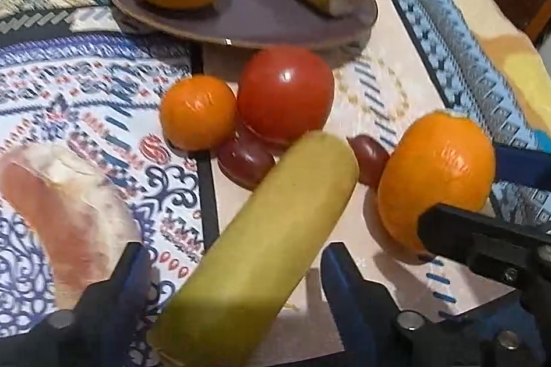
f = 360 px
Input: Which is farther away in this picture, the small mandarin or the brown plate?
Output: The brown plate
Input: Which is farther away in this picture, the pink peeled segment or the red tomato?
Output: The red tomato
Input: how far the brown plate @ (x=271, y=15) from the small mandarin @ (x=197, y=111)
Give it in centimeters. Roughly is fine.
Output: 11 centimeters
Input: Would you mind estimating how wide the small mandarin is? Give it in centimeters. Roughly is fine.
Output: 3 centimeters
